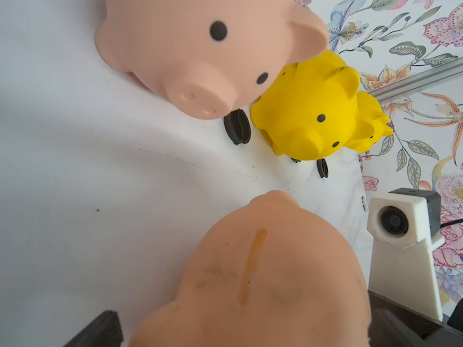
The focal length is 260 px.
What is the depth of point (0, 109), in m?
0.107
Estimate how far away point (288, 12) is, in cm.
12.8
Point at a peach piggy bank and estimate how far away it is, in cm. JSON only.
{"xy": [207, 25], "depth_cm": 10.8}
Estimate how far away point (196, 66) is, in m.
0.118
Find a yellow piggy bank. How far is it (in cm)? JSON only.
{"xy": [313, 115], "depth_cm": 23.8}
